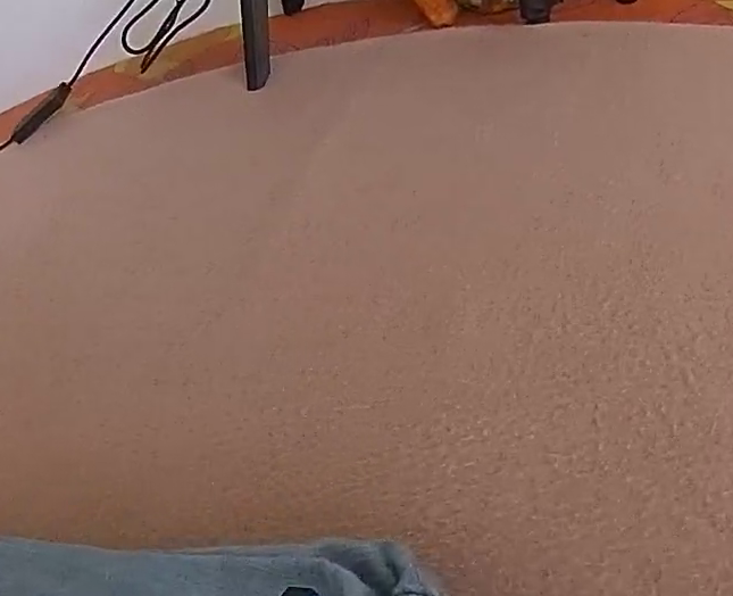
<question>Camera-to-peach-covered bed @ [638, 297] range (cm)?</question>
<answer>21.9</answer>
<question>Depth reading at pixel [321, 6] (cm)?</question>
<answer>46.1</answer>
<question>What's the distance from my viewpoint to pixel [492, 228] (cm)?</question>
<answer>26.2</answer>
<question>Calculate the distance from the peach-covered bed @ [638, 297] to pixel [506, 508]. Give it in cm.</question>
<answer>8.4</answer>
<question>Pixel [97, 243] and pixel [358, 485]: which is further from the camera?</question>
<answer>pixel [97, 243]</answer>
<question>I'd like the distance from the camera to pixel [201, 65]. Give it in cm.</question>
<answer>47.4</answer>
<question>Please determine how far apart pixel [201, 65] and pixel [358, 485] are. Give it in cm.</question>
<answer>36.5</answer>
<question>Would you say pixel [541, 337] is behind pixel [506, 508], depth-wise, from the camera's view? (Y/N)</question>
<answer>Y</answer>
